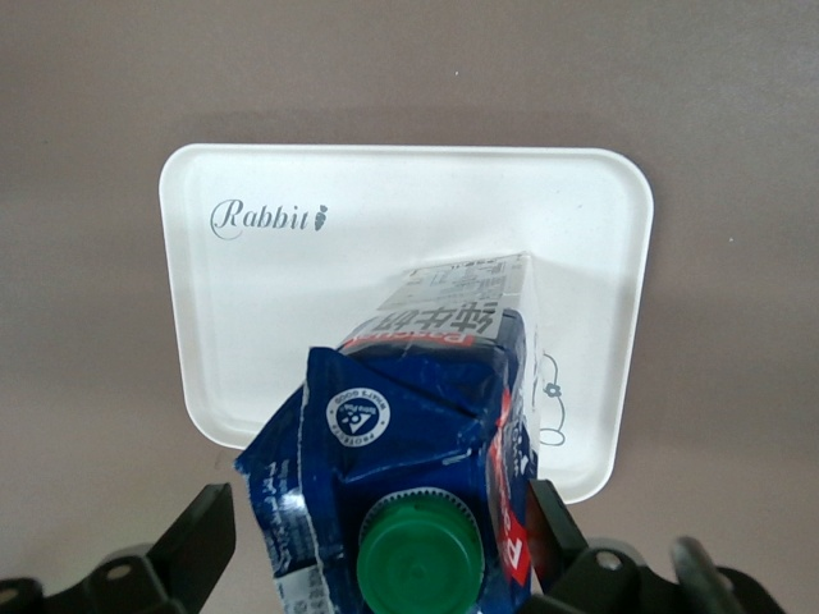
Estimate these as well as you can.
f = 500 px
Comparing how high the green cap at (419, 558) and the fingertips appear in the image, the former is lower.
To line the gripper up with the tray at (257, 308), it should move 0.096 m to the left and 0.038 m up.
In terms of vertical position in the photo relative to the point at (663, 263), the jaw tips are further down.
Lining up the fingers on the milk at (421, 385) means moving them 0.013 m to the right and 0.040 m up.
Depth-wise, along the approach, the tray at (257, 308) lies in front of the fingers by 0.189 m.
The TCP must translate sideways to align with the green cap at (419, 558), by 0.012 m to the right.
